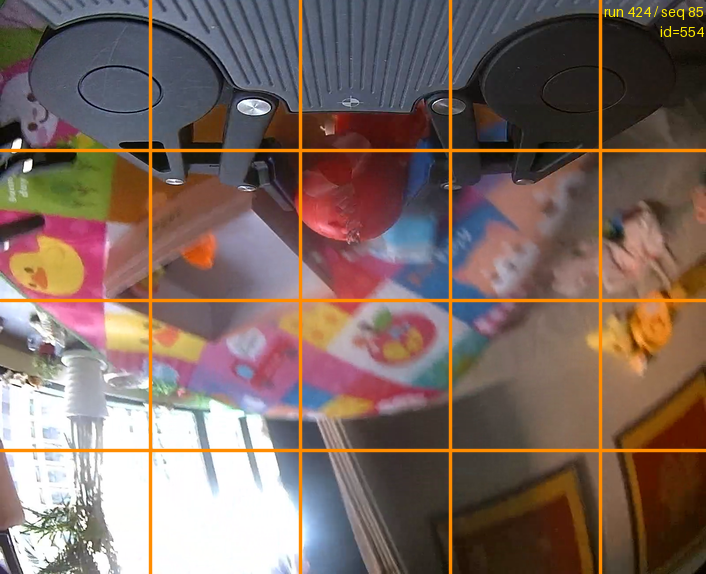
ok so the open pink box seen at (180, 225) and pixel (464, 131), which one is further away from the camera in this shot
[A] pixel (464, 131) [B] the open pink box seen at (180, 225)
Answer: [B]
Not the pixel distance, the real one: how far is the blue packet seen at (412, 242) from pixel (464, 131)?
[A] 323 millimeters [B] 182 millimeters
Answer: [A]
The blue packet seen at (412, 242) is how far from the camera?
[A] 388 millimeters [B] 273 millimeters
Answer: [A]
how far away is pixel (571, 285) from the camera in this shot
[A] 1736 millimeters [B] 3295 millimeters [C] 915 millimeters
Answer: [C]
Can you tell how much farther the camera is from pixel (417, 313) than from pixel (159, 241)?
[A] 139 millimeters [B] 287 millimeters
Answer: [B]
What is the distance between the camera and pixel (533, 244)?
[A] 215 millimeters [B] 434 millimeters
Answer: [B]
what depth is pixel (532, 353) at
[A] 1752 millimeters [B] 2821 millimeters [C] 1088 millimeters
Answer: [C]
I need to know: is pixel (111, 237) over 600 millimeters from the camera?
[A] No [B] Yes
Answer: [A]
